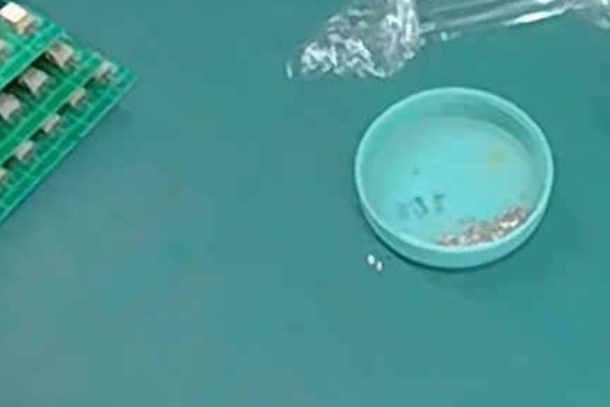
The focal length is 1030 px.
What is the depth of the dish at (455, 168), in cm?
34.8
